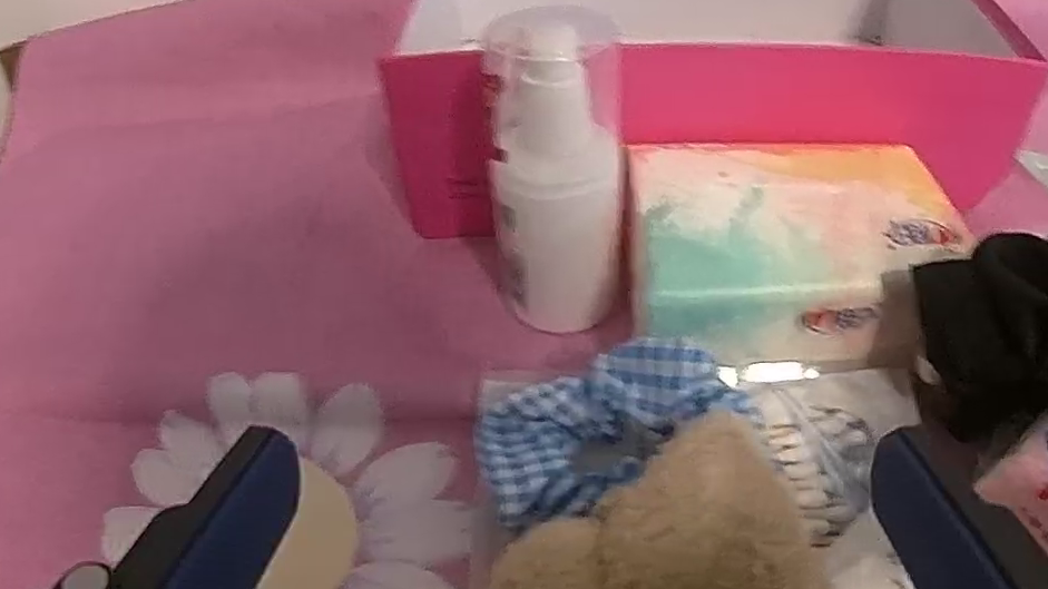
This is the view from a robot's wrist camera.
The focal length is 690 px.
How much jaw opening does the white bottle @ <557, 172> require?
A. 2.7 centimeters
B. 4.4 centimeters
B.
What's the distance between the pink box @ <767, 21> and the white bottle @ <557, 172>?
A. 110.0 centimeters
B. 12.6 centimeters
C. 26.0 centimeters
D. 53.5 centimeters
C.
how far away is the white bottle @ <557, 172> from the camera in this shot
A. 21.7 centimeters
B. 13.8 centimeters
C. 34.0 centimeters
A.
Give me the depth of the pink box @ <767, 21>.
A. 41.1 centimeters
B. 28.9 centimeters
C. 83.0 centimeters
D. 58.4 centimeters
A.
